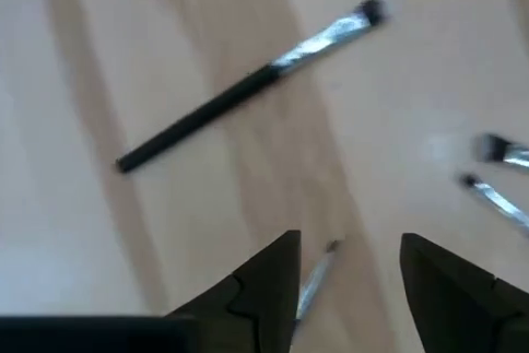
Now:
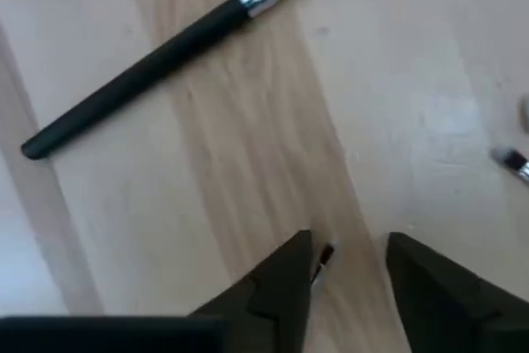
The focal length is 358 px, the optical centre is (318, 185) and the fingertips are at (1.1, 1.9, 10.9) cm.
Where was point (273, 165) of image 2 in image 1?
[295, 182]
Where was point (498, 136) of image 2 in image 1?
[462, 163]
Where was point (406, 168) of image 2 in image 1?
[393, 184]
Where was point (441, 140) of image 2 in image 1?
[419, 166]
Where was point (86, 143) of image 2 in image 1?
[160, 162]
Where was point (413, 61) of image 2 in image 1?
[400, 111]
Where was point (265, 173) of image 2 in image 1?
[288, 187]
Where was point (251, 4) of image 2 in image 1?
[282, 67]
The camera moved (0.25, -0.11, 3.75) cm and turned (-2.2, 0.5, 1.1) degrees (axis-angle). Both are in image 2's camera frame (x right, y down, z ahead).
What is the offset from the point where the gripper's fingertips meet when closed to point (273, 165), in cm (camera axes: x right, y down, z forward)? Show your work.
Match in image 1: (295, 182)
Lens distortion: small
Corrected for the turn = (295, 182) rotated by (2.2, -0.5, -1.1) degrees = (292, 169)
Shift in x = 292 - 273 = 19 px
Pixels from centre = 292 - 318 = -26 px
Depth = (focal length * move right - pixels from centre * move ahead) / shift = (358 * 0.25 - (-26) * 3.75) / 19 = (89.5 - (-97.5)) / 19 = 187 / 19 = 9.8 cm
Right of the camera = (x - centre x) * depth / focal length = (273 - 318) * 9.8 / 358 = -1.2 cm
Down from the camera = (y - centre y) * depth / focal length = (165 - 185) * 9.8 / 358 = -0.5 cm
Offset = (right, down, depth) - fingertips = (-1.2, -0.5, 9.8) - (1.1, 1.9, 10.9) = (-2.3, -2.4, -1.1) cm
Between the fingers? no
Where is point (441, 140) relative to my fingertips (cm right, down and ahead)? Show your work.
Match in image 1: (419, 166)
Lens distortion: small
Corrected for the turn = (419, 166) rotated by (2.2, -0.5, -1.1) degrees = (415, 150)
Shift in x = 415 - 441 = -26 px
Pixels from centre = 415 - 318 = 97 px
Depth = (focal length * move right - pixels from centre * move ahead) / shift = (358 * 0.25 - 97 * 3.75) / (-26) = (89.5 - 363.75) / (-26) = -274.25 / (-26) = 10.5 cm
Right of the camera = (x - centre x) * depth / focal length = (441 - 318) * 10.5 / 358 = 3.6 cm
Down from the camera = (y - centre y) * depth / focal length = (140 - 185) * 10.5 / 358 = -1.3 cm
Offset = (right, down, depth) - fingertips = (3.6, -1.3, 10.5) - (1.1, 1.9, 10.9) = (2.5, -3.2, -0.4) cm
Between the fingers? no
